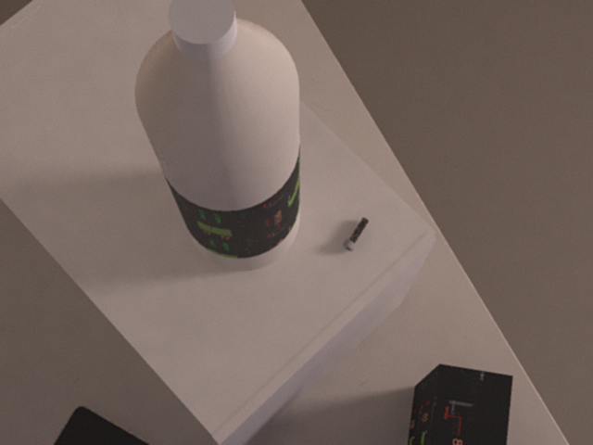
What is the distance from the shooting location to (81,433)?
885mm

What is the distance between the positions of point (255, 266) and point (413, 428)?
0.925ft

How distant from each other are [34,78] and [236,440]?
340 millimetres

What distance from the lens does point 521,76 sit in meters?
1.911

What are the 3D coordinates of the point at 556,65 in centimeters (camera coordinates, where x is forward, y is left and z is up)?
(191.8, -56.0, 33.8)

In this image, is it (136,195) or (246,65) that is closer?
(246,65)

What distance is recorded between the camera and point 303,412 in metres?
0.898

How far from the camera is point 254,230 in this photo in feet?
1.921

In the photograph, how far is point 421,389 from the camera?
2.770ft

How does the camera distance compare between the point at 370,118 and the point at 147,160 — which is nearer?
the point at 147,160

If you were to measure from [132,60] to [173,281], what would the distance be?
0.629 feet

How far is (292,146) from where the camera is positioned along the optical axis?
507 mm

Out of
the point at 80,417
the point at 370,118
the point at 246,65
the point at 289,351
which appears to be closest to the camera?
the point at 246,65

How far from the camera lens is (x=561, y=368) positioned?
1732 millimetres

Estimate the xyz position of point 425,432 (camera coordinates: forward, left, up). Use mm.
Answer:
(762, -111, -180)

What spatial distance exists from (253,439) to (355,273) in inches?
9.60

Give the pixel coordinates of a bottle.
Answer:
(225, 132)

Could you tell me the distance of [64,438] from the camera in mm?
884
